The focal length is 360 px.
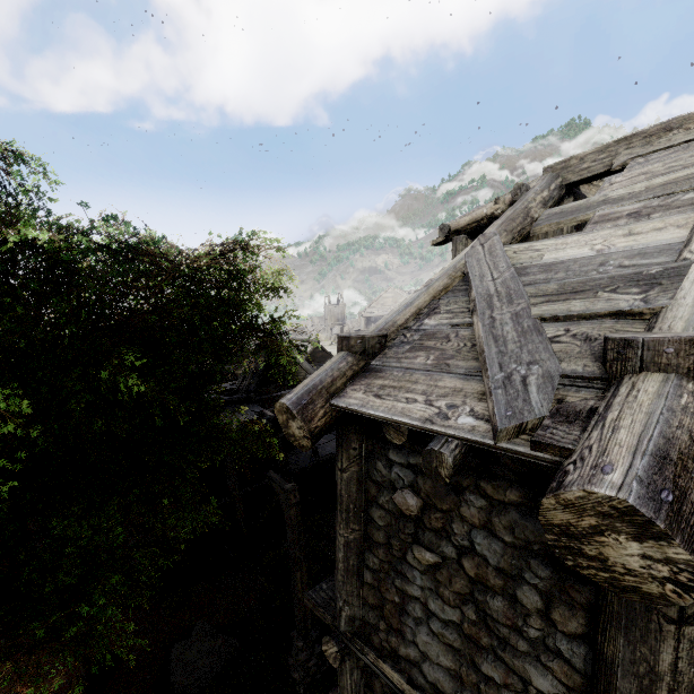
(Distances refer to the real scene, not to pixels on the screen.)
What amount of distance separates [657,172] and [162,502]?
923 cm

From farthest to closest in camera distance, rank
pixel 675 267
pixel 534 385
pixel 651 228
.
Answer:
pixel 651 228, pixel 675 267, pixel 534 385

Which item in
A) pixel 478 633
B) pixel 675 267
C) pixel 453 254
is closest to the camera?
pixel 675 267

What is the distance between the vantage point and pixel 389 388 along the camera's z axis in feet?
9.91

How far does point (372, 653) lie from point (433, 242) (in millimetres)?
8576

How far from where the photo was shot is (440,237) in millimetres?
9386

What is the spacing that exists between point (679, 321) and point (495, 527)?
5.97ft

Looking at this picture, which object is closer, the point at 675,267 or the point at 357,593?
the point at 675,267

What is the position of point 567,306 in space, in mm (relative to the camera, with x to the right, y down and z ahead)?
(1685, -300, 2739)

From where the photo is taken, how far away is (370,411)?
2.85m

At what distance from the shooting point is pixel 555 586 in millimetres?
2395

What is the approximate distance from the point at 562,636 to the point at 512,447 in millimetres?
1549

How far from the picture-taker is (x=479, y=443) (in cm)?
210

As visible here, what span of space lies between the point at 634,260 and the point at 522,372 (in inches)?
66.3

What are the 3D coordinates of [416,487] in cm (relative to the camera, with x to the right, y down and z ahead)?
(65, 130, 331)

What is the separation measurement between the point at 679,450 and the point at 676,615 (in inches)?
41.7

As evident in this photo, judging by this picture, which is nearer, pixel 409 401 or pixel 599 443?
pixel 599 443

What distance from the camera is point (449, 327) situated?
3478 mm

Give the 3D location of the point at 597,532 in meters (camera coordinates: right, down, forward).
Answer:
(1.03, 0.76, 1.46)

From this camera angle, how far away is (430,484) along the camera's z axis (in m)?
3.19

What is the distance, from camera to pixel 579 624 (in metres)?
2.29

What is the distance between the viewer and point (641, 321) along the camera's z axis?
7.47ft

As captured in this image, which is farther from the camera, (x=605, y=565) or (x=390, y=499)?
(x=390, y=499)
